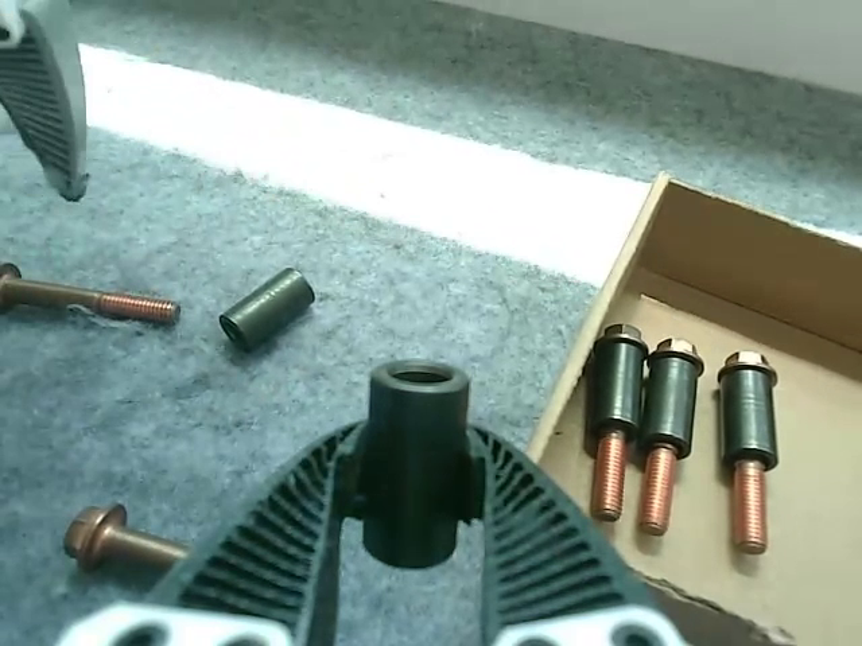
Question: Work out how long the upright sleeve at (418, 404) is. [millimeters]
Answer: 40

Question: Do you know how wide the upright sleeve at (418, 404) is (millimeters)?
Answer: 22

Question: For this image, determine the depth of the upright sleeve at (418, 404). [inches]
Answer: 4.4

